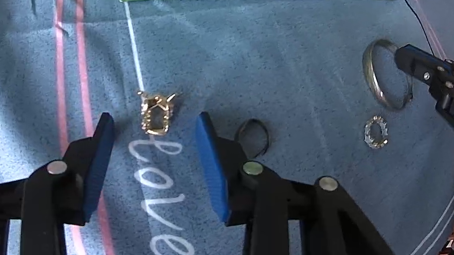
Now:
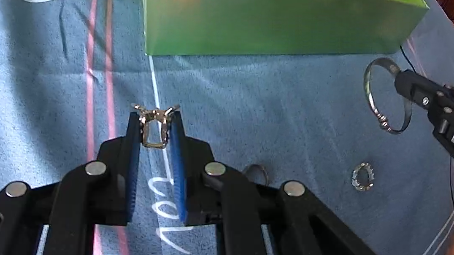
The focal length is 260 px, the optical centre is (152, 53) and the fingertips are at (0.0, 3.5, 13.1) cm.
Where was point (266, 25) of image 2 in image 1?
out of view
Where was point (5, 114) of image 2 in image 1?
out of view
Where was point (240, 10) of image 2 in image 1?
out of view
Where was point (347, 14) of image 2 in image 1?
out of view
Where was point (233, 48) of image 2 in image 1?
out of view
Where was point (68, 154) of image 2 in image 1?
[37, 119]
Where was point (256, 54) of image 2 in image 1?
out of view
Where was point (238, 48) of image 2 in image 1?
out of view
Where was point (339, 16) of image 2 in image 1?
out of view
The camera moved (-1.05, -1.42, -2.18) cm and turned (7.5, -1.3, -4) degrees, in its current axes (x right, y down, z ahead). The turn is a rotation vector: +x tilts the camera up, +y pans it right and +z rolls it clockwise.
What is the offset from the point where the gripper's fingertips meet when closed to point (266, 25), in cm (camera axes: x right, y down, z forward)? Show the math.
Same point in image 1: out of view, so can't triangulate
Estimated depth ≈ 16.4 cm
Right of the camera ≈ 7.8 cm
Down from the camera ≈ -1.9 cm
Offset = (right, down, depth) - fingertips = (7.8, -1.9, 16.4) - (0.0, 3.5, 13.1) = (7.8, -5.4, 3.3) cm
Would the fingertips close on that exact spot? no
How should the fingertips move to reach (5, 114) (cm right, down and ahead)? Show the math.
Same point in image 1: out of view, so can't triangulate
Estimated depth ≈ 16.0 cm
Right of the camera ≈ -10.4 cm
Down from the camera ≈ 4.4 cm
Offset = (right, down, depth) - fingertips = (-10.4, 4.4, 16.0) - (0.0, 3.5, 13.1) = (-10.4, 0.9, 2.9) cm
Would the fingertips close on that exact spot? no
